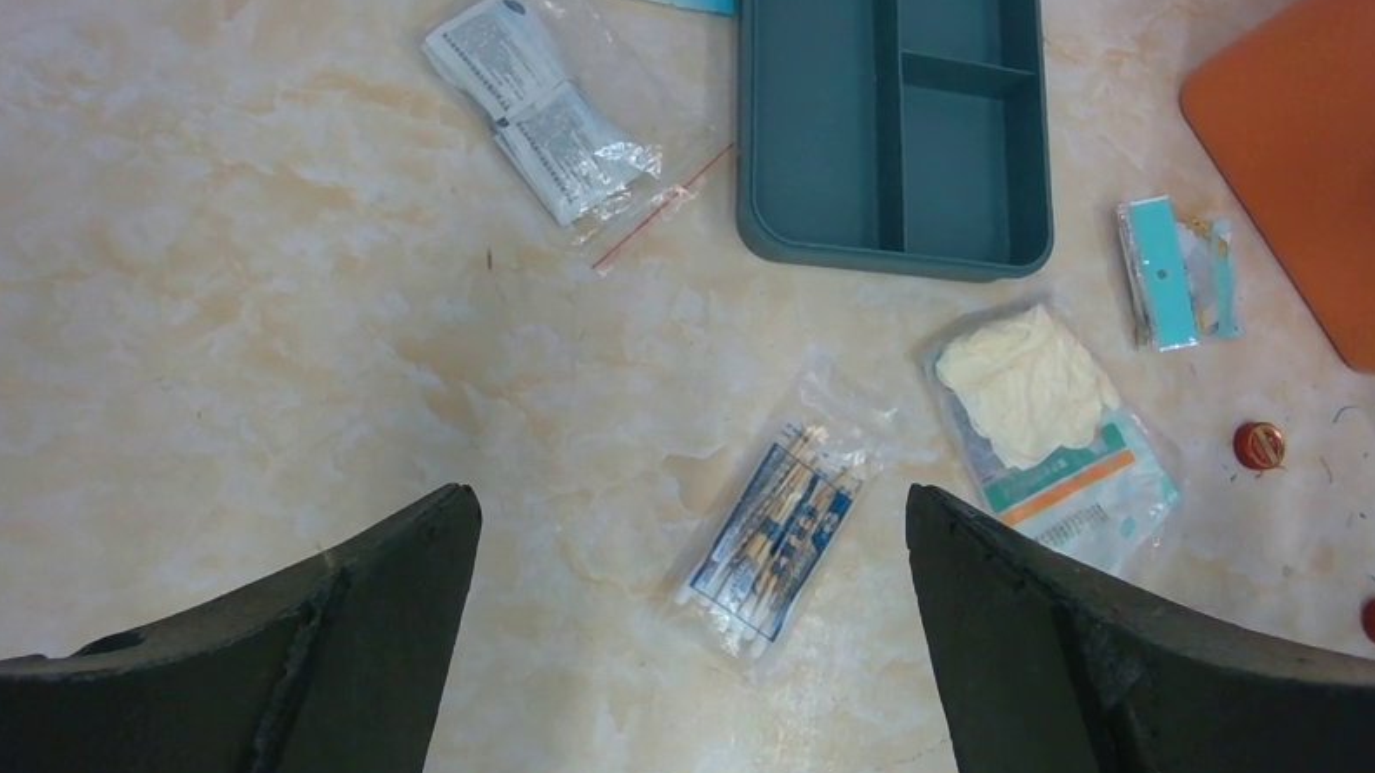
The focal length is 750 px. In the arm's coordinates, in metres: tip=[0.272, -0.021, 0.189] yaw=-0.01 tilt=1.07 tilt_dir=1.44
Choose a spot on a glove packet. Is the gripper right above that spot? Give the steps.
Glove packet: pixel (1045, 417)
Spot straight below the gripper: (601, 531)
Error right in the picture ≈ 0.214 m
Error up in the picture ≈ 0.056 m
Picture right, in the arm's axes = (cos(yaw), sin(yaw)) = (cos(-0.01), sin(-0.01)) = (1.000, -0.010)
Picture up, in the arm's axes = (-sin(yaw), cos(yaw)) = (0.010, 1.000)
Move = error right × picture right + error up × picture up = 0.214 × (1.000, -0.010) + 0.056 × (0.010, 1.000) = (0.215, 0.054) m
New position = tip + move = (0.272, -0.021) + (0.215, 0.054) = (0.487, 0.033) m
Length of the move = √(0.215² + 0.054²) = 0.222 m
Lined up (within 0.02 m)? 0.222 ≥ 0.02, so no
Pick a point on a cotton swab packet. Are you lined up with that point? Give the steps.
Cotton swab packet: pixel (774, 534)
Spot straight below the gripper: (601, 531)
Error right in the picture ≈ 0.075 m
Error up in the picture ≈ 0.000 m
Picture right, in the arm's axes = (cos(yaw), sin(yaw)) = (cos(-0.01), sin(-0.01)) = (1.000, -0.010)
Picture up, in the arm's axes = (-sin(yaw), cos(yaw)) = (0.010, 1.000)
Move = error right × picture right + error up × picture up = 0.075 × (1.000, -0.010) + 0.000 × (0.010, 1.000) = (0.075, -0.001) m
New position = tip + move = (0.272, -0.021) + (0.075, -0.001) = (0.347, -0.022) m
Length of the move = √(0.075² + (-0.001)²) = 0.075 m
Lined up (within 0.02 m)? 0.075 ≥ 0.02, so no
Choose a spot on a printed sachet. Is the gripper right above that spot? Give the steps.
Printed sachet: pixel (538, 106)
Spot straight below the gripper: (601, 531)
Error right in the picture ≈ -0.034 m
Error up in the picture ≈ 0.183 m
Picture right, in the arm's axes = (cos(yaw), sin(yaw)) = (cos(-0.01), sin(-0.01)) = (1.000, -0.010)
Picture up, in the arm's axes = (-sin(yaw), cos(yaw)) = (0.010, 1.000)
Move = error right × picture right + error up × picture up = -0.034 × (1.000, -0.010) + 0.183 × (0.010, 1.000) = (-0.032, 0.183) m
New position = tip + move = (0.272, -0.021) + (-0.032, 0.183) = (0.240, 0.162) m
Length of the move = √((-0.032)² + 0.183²) = 0.186 m
Lined up (within 0.02 m)? 0.186 ≥ 0.02, so no
